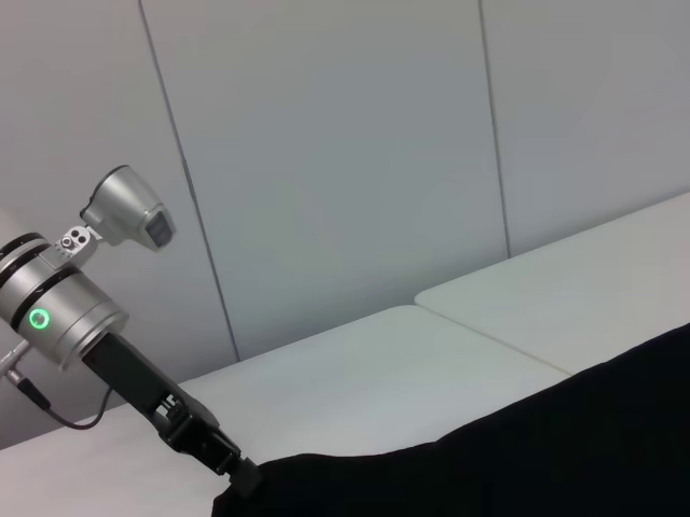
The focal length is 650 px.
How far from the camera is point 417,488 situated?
0.452 meters

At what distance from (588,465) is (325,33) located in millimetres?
538

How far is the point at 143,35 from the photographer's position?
68.8 centimetres

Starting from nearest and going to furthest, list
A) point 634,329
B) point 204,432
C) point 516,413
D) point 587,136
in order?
1. point 204,432
2. point 516,413
3. point 634,329
4. point 587,136

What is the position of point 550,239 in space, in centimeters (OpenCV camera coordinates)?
(28.3, -3.0, 93.6)

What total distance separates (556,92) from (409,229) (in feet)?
0.902

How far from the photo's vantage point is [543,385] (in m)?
0.559

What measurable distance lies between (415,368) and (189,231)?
1.020 feet

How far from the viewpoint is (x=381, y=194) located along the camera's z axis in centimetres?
82.6

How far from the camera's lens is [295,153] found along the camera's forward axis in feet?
2.545

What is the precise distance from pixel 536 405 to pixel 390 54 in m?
0.458

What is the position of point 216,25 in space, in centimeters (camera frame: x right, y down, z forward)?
(-14.6, -25.4, 71.0)

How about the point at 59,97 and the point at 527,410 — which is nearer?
the point at 527,410

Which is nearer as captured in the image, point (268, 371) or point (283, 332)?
point (268, 371)

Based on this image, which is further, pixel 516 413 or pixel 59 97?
pixel 59 97

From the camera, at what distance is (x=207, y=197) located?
753 mm

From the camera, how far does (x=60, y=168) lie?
2.274 ft

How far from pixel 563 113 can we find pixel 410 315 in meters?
0.367

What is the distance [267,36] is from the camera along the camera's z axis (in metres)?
0.732

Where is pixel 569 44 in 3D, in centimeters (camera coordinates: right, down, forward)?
(28.8, -28.6, 87.3)

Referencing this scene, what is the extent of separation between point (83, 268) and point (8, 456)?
20.6cm

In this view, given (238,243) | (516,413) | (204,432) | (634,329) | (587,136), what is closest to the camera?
(204,432)

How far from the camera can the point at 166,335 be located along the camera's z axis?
0.773 m
